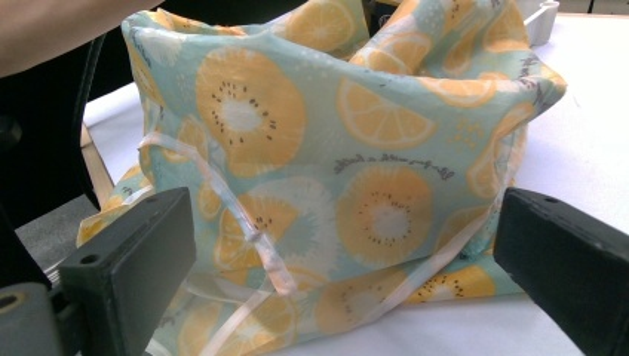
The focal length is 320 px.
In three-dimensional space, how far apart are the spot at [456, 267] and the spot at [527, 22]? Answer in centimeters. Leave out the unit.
27.1

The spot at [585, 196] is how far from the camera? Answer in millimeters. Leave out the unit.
191

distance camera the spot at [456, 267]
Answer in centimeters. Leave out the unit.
16.2

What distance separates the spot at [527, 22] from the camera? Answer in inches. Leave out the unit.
11.9

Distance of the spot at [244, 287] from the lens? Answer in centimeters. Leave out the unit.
15.5

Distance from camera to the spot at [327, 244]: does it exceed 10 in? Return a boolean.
False

